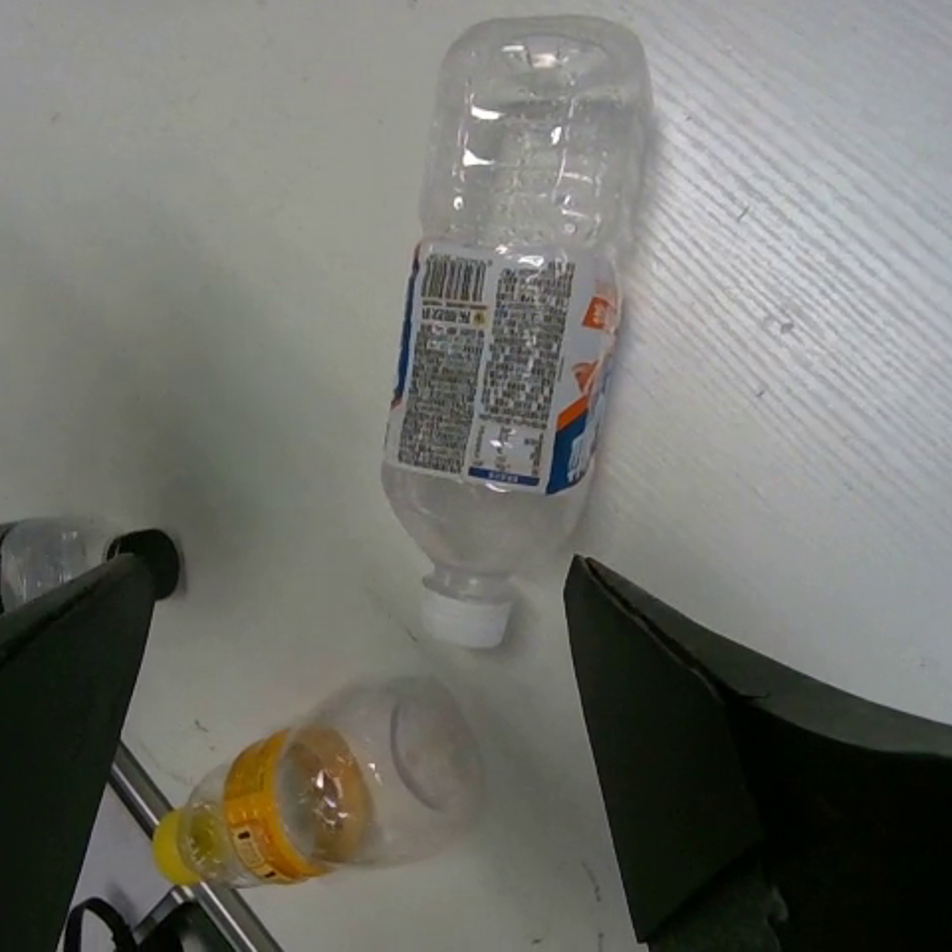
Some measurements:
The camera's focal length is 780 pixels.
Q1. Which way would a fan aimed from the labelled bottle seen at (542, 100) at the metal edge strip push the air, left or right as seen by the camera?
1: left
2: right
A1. 1

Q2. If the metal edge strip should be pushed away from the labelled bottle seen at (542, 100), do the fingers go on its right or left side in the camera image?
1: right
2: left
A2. 1

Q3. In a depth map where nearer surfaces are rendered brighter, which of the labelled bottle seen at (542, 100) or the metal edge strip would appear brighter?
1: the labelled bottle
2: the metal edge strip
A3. 1

